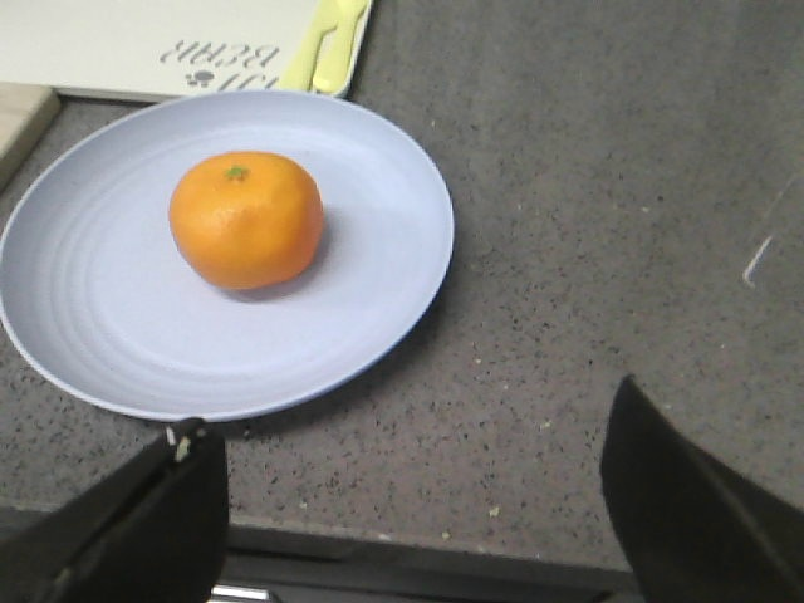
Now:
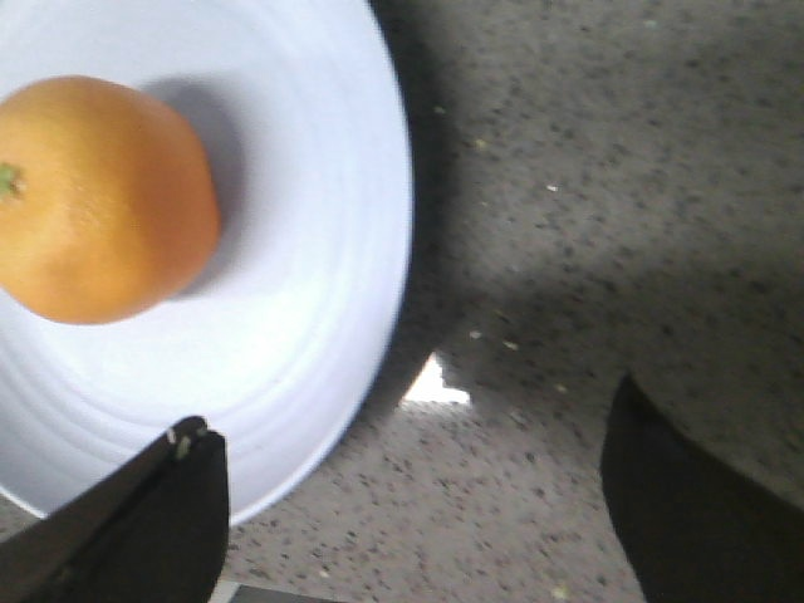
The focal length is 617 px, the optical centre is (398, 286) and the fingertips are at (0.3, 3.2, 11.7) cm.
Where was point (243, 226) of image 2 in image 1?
[320, 271]
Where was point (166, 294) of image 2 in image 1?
[273, 274]
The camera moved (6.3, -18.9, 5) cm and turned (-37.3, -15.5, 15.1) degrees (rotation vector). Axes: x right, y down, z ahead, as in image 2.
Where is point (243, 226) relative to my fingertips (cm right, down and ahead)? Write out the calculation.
Same point in image 1: (320, 271)
Lens distortion: small
Without the rotation = (320, 271) rotated by (37.3, 15.5, -15.1) degrees = (428, -201)
Disparity in y = -201 - 226 = -427 px
Pixels from centre = -201 - 286 = -487 px
Depth = (focal length × move down - pixels from centre × move ahead) / disparity = (617 × (-18.9) - (-487) × 5) / (-427) = (-11661.3 - (-2435)) / (-427) = -9226.3 / (-427) = 21.6 cm
Right of the camera = (x - centre x) × depth / focal length = (243 - 398) × 21.6 / 617 = -5.4 cm
Down from the camera = (y - centre y) × depth / focal length = (226 - 286) × 21.6 / 617 = -2.1 cm
From the fingertips = (right, down, depth) - fingertips = (-5.4, -2.1, 21.6) - (0.3, 3.2, 11.7) = (-5.7, -5.3, 9.9) cm
Would the fingertips close on that exact spot? no
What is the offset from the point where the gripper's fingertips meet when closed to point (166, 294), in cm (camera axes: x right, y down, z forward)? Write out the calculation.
Same point in image 1: (273, 274)
Lens distortion: small
Without the rotation = (273, 274) rotated by (37.3, 15.5, -15.1) degrees = (374, -173)
Disparity in y = -173 - 294 = -467 px
Pixels from centre = -173 - 286 = -459 px
Depth = (focal length × move down - pixels from centre × move ahead) / disparity = (617 × (-18.9) - (-459) × 5) / (-467) = (-11661.3 - (-2295)) / (-467) = -9366.3 / (-467) = 20.1 cm
Right of the camera = (x - centre x) × depth / focal length = (166 - 398) × 20.1 / 617 = -7.6 cm
Down from the camera = (y - centre y) × depth / focal length = (294 - 286) × 20.1 / 617 = 0.3 cm
From the fingertips = (right, down, depth) - fingertips = (-7.6, 0.3, 20.1) - (0.3, 3.2, 11.7) = (-7.9, -2.9, 8.4) cm
Would the fingertips close on that exact spot? no
